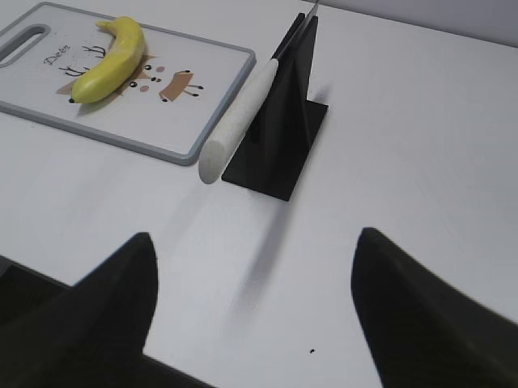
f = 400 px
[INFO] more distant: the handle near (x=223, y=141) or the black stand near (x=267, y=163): The black stand.
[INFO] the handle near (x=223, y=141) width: 1.8 centimeters.
